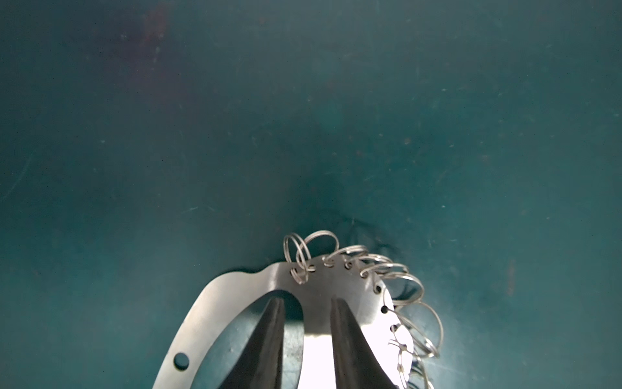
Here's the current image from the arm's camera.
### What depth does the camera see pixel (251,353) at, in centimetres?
6.8 centimetres

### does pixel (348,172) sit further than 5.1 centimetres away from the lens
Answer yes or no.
yes

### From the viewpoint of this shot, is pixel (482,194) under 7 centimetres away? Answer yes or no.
no

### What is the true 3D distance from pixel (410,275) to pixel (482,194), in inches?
2.1 inches

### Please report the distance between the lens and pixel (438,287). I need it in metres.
0.111 metres

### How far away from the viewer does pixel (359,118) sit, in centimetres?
11.4 centimetres

